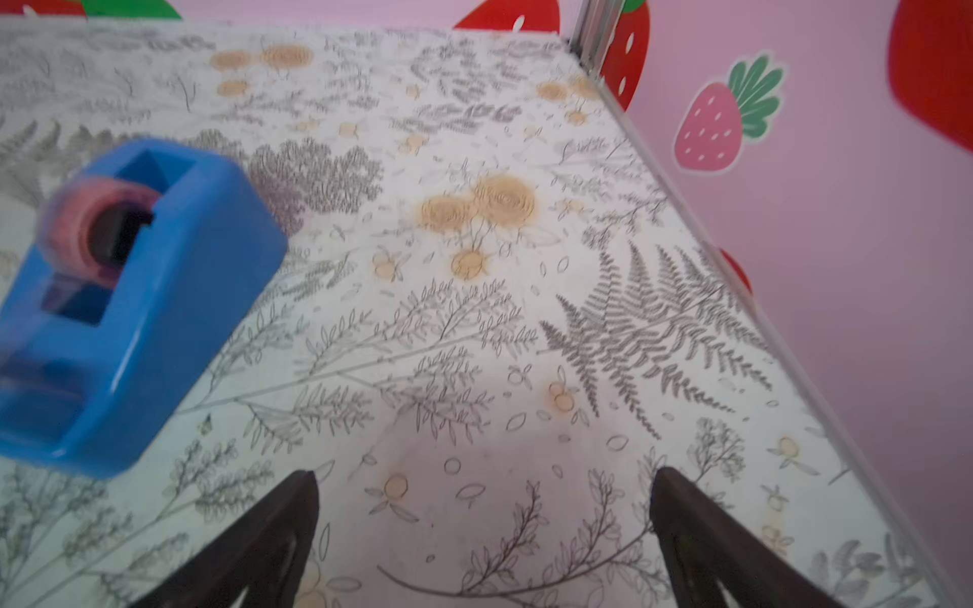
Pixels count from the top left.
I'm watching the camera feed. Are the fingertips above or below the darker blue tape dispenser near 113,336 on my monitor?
below
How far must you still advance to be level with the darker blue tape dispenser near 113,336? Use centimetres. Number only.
3.4
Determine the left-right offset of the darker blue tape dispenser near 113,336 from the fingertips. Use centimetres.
left: 12.5
